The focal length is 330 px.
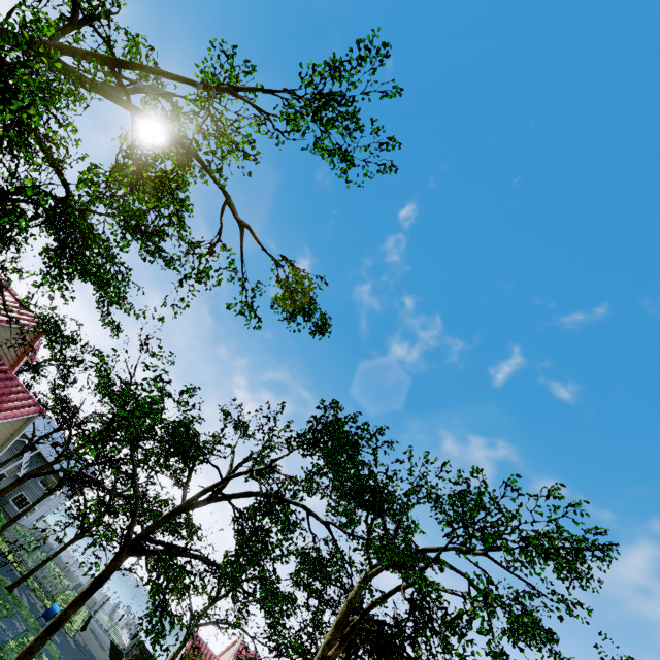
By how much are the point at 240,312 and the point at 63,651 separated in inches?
1113

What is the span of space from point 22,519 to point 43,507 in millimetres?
2917

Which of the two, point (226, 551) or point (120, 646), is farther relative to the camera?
point (120, 646)

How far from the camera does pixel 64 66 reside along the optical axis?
49.7ft

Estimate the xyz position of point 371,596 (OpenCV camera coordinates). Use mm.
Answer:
(1585, 10117, 12523)

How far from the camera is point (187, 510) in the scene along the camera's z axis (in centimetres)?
1338

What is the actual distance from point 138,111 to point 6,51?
7146 millimetres

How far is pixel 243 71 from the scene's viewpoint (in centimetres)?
2083

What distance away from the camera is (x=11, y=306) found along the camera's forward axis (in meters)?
21.3

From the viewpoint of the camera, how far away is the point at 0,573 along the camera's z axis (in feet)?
79.6

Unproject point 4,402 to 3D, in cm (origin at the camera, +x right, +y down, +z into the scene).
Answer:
(-1858, 415, 1884)

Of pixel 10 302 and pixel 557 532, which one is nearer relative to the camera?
pixel 10 302

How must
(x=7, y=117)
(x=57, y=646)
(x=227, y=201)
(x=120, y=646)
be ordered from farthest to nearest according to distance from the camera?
(x=120, y=646) > (x=57, y=646) > (x=227, y=201) > (x=7, y=117)

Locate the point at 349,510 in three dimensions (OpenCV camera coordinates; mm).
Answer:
(1528, 14499, 26438)

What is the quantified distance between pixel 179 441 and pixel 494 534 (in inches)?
709

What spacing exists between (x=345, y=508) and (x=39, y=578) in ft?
102

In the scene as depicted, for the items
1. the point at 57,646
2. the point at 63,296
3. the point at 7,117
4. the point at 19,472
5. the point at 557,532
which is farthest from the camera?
the point at 19,472

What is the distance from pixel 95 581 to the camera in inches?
441

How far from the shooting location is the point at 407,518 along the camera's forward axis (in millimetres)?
34875

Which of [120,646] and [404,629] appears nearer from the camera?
[404,629]

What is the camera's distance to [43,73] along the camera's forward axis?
9234 mm

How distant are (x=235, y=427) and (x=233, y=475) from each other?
20.8ft

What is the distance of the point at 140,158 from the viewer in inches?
695
